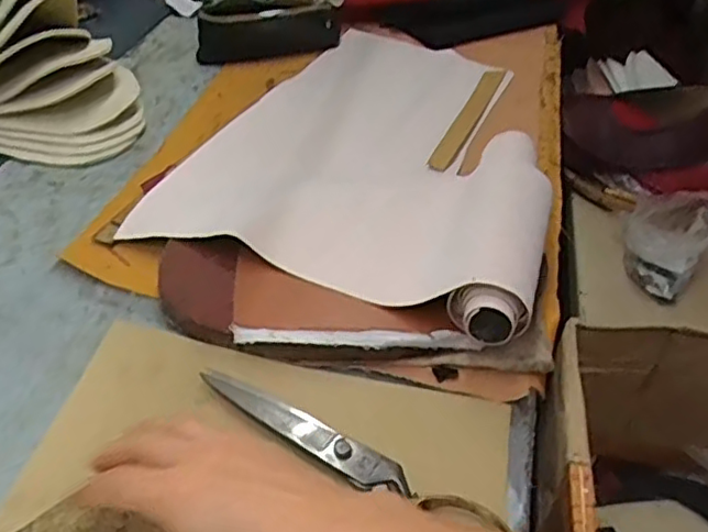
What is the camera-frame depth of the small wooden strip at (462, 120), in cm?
81.3
